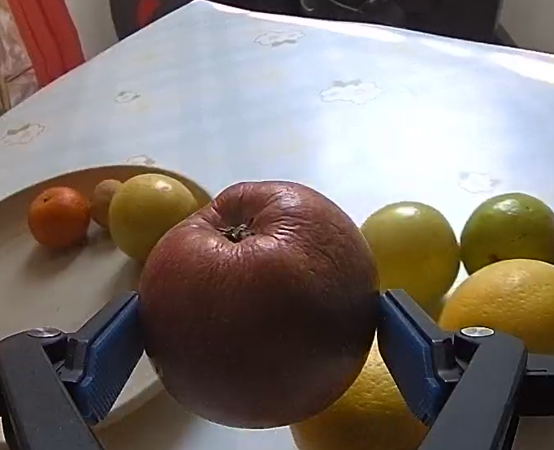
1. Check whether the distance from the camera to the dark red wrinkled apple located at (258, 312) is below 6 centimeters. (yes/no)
no
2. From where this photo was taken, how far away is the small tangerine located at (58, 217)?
about 33.8 centimeters
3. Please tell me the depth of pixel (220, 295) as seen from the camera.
about 11.8 centimeters
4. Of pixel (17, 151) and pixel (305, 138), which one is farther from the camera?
pixel (17, 151)
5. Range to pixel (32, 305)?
about 31.8 centimeters
